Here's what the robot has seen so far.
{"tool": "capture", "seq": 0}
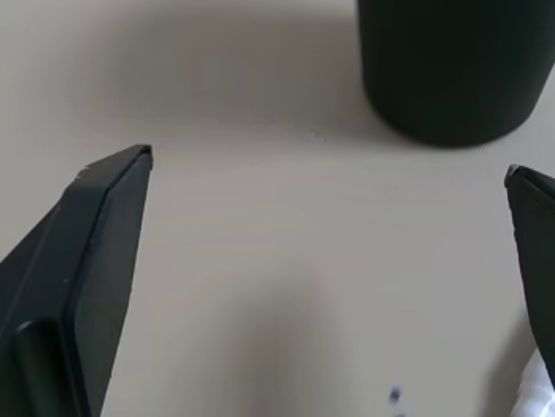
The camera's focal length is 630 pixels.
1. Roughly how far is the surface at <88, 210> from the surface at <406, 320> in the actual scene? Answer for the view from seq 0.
5.3 inches
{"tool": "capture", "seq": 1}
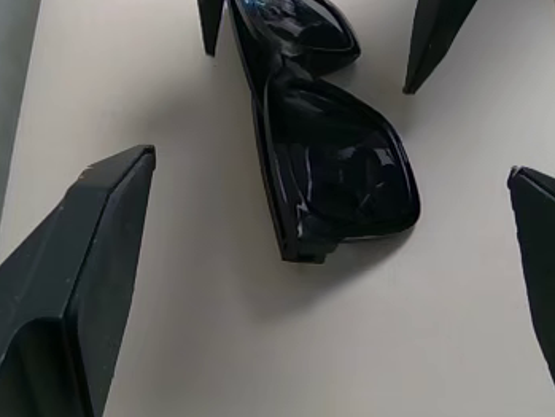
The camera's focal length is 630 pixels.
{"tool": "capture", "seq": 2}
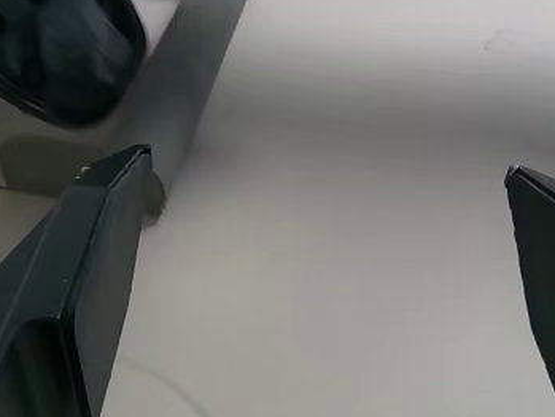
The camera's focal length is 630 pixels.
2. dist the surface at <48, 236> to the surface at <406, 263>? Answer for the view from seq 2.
5.5 inches
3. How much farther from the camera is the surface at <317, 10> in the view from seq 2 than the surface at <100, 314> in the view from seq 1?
8.0 inches
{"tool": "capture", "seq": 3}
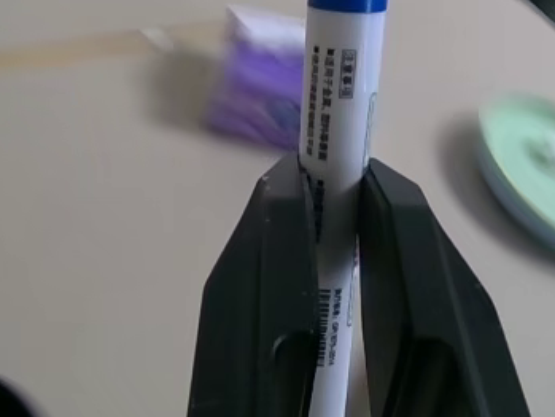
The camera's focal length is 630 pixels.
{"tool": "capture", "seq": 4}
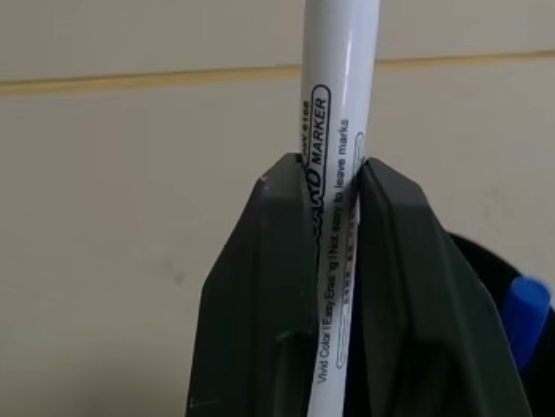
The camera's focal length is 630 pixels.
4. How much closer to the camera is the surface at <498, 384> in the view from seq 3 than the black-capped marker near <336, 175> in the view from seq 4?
1.9 inches
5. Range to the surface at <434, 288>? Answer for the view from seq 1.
7.7 inches
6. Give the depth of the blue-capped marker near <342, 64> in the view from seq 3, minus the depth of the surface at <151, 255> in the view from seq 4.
-8.6 inches
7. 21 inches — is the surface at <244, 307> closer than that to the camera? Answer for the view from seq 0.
Yes
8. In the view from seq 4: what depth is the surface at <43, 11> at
20.7 inches
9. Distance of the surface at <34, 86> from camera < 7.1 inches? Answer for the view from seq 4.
No
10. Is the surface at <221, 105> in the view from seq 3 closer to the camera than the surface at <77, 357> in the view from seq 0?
No
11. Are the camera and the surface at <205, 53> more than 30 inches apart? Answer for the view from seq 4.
No
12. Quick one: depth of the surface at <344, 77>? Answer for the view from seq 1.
10.0 inches
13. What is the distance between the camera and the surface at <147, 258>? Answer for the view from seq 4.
12.9 inches
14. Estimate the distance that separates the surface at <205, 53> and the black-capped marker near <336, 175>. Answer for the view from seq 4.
14.3 inches
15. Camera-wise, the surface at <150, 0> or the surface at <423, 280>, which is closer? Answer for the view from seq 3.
The surface at <423, 280>
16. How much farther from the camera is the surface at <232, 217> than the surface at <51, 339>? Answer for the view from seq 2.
5.3 inches
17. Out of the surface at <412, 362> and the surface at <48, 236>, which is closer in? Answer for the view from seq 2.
The surface at <48, 236>
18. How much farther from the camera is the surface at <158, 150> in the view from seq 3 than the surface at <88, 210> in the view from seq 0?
13.4 inches
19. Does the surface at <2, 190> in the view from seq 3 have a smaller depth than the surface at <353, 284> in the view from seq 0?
No
